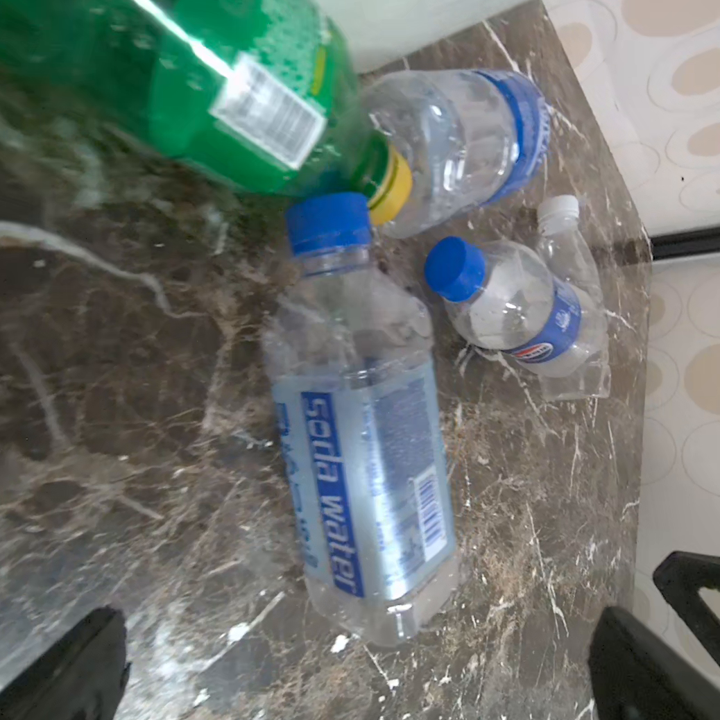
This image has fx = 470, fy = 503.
The green bottle at (197,46) lands on which side, left or right, if the image is flipped side-to-side?
a: left
b: right
=> b
An arrow drawn on the photo from the blue-labelled bottle at (349,366) to the green bottle at (197,46) points which way horizontally, left or right?
a: right
b: left
=> b
If the gripper ignored the item closer to the image's bottom edge, which of the blue-labelled bottle at (349,366) or the green bottle at (197,46) would it pick?
a: the green bottle
b: the blue-labelled bottle
=> a
